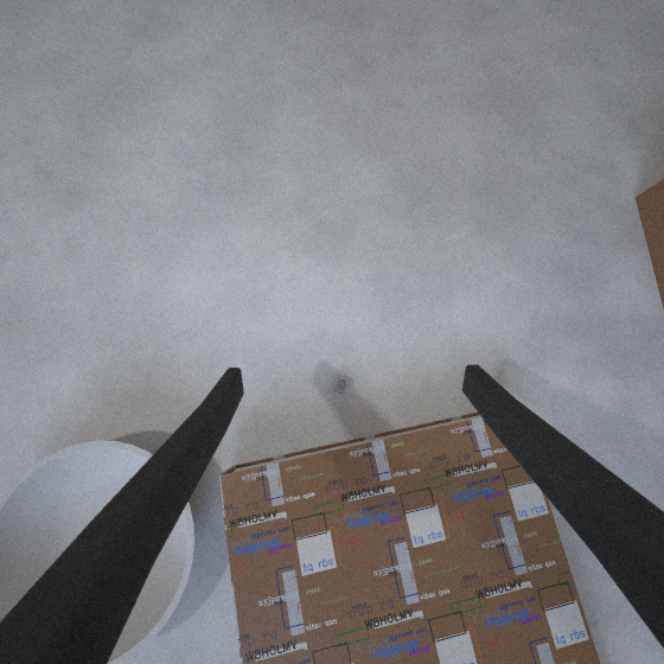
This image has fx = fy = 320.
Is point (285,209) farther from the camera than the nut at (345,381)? yep
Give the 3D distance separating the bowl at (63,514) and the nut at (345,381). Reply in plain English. distance from the bowl at (63,514) to the nut at (345,381) is roughly 16.6 cm
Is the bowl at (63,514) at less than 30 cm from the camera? yep
